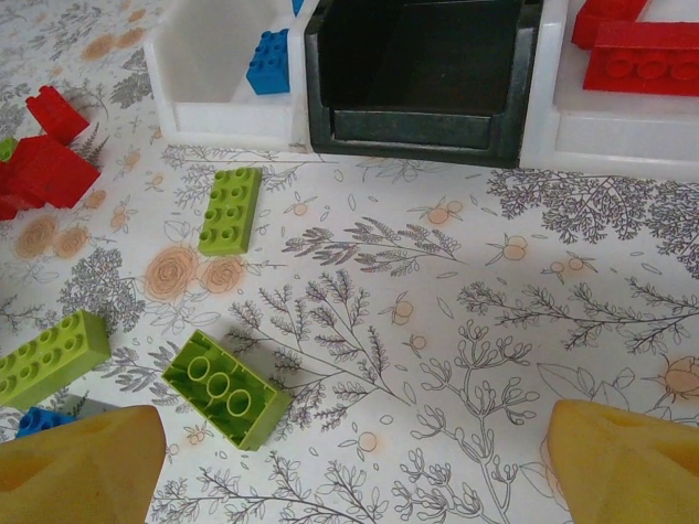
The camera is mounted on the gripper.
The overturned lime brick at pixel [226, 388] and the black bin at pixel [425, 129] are 6.8 inches apart.
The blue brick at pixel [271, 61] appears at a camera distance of 12.6 inches.
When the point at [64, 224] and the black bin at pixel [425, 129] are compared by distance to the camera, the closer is the black bin at pixel [425, 129].
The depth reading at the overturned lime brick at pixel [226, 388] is 8.6 inches.
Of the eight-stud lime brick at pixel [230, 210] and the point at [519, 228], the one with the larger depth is the eight-stud lime brick at pixel [230, 210].
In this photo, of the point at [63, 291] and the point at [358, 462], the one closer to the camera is the point at [358, 462].
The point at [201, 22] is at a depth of 11.9 inches.
